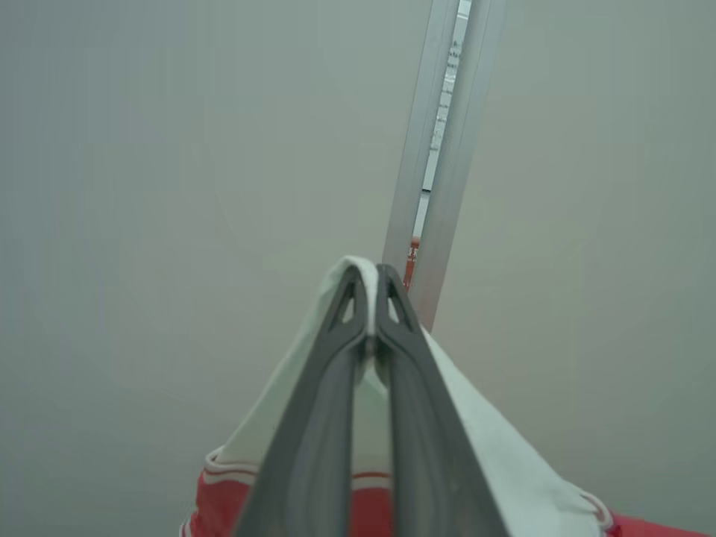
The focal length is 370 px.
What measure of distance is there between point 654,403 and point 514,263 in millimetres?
315

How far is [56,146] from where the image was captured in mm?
359

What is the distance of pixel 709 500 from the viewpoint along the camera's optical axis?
1.855ft

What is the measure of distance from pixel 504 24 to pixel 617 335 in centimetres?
41.6

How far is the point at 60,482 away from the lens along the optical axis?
43.0 centimetres

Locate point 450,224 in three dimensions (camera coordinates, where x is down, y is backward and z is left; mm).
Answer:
(-52, -428, -110)

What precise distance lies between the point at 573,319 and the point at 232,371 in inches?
17.11

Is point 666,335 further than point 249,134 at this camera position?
Yes

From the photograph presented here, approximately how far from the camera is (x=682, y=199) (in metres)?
0.458

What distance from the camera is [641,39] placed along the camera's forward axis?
0.401 m

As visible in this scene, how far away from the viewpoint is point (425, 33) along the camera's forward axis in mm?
373

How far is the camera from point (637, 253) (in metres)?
0.466

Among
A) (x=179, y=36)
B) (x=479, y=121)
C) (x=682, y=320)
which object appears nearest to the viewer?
(x=179, y=36)

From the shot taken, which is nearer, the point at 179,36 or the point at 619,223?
the point at 179,36

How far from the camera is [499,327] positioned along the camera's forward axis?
0.461m

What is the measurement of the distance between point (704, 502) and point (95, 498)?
0.901 metres

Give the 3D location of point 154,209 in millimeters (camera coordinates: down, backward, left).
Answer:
(-64, -383, 217)
